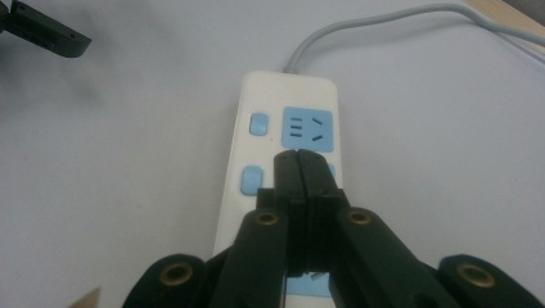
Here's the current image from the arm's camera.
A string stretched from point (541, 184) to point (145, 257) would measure 29.2 cm.
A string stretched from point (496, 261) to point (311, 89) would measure 17.0 cm.
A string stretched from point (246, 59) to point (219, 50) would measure 2.7 cm.
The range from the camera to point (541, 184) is 21.6 cm.
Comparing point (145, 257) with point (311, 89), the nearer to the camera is point (145, 257).
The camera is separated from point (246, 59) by 25.3 cm.
